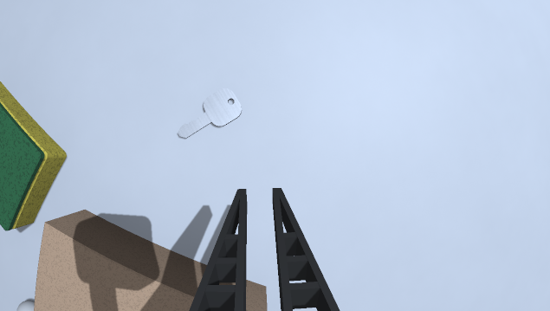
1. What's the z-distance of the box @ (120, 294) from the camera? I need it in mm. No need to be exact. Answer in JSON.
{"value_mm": 135}
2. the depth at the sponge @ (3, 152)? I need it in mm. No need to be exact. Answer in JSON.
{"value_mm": 145}
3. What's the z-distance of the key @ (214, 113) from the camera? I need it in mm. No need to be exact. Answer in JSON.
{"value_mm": 181}
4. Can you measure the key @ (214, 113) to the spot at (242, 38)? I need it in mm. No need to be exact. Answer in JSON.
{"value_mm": 51}
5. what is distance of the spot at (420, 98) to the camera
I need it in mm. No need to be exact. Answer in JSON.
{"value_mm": 190}
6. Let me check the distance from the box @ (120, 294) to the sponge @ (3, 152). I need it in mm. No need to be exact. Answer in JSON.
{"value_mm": 122}
